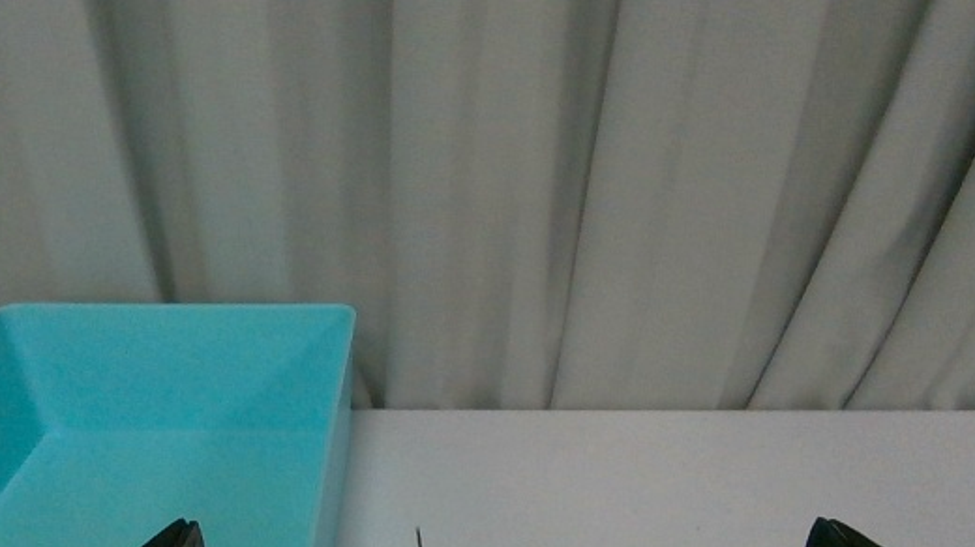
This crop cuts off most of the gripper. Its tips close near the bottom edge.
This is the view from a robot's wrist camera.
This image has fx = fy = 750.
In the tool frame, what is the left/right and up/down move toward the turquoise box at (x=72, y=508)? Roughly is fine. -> Move 23 centimetres to the left and 24 centimetres down.
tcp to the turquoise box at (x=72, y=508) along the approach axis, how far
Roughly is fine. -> 29 centimetres or so.
